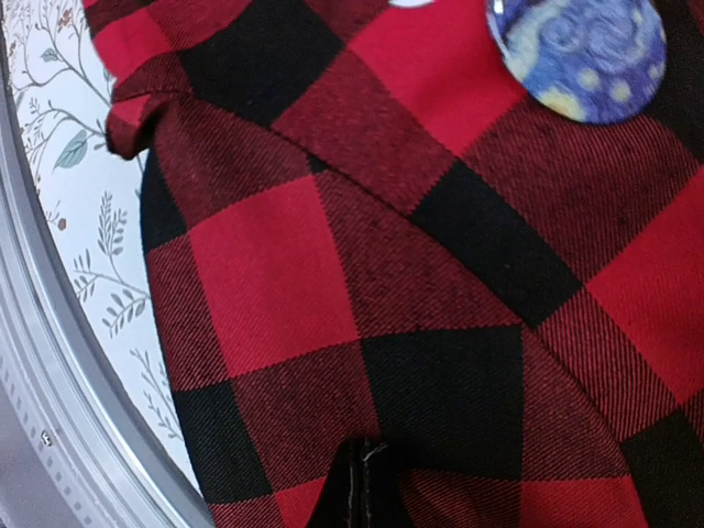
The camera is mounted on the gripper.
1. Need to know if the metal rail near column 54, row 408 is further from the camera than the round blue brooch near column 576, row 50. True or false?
True
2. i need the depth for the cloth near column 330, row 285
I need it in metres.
Around 0.091 m
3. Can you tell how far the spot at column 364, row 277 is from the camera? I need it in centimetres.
Around 8.9 cm
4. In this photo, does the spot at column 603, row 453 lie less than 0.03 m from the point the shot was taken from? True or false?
False
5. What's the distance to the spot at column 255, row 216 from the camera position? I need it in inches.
Around 3.7 in
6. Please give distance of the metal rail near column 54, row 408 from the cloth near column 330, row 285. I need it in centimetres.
Around 19.0 cm
